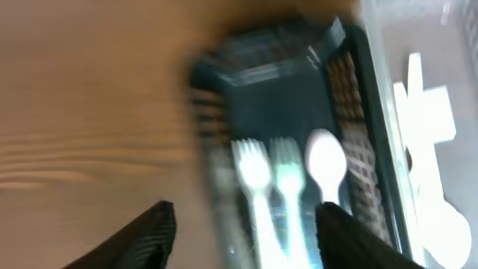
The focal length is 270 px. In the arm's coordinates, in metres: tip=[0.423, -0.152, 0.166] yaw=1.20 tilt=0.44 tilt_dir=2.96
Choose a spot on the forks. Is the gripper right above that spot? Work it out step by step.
Forks: pixel (253, 170)
Going straight down, the gripper lands at: (256, 151)
Offset right in the image ≈ -0.003 m
Offset up in the image ≈ -0.019 m
Image right, in the arm's axes = (cos(yaw), sin(yaw)) = (cos(1.20), sin(1.20)) = (0.362, 0.932)
Image up, in the arm's axes = (-sin(yaw), cos(yaw)) = (-0.932, 0.362)
Move = offset right × image right + offset up × image up = -0.003 × (0.362, 0.932) + (-0.019) × (-0.932, 0.362) = (0.017, -0.010) m
Goal = tip + move = (0.423, -0.152) + (0.017, -0.010) = (0.440, -0.162) m
Length of the move = √(0.017² + (-0.010)²) = 0.01972 m
Lined up (within 0.02 m)? 0.01972 < 0.02, so yes
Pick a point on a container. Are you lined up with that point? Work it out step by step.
Container: pixel (223, 55)
Going straight down, the gripper lands at: (256, 151)
Offset right in the image ≈ -0.034 m
Offset up in the image ≈ 0.095 m
Image right, in the arm's axes = (cos(yaw), sin(yaw)) = (cos(1.20), sin(1.20)) = (0.362, 0.932)
Image up, in the arm's axes = (-sin(yaw), cos(yaw)) = (-0.932, 0.362)
Move = offset right × image right + offset up × image up = -0.034 × (0.362, 0.932) + 0.095 × (-0.932, 0.362) = (-0.101, 0.003) m
Goal = tip + move = (0.423, -0.152) + (-0.101, 0.003) = (0.322, -0.149) m
Length of the move = √((-0.101)² + 0.003²) = 0.101 m
Lined up (within 0.02 m)? 0.101 ≥ 0.02, so no
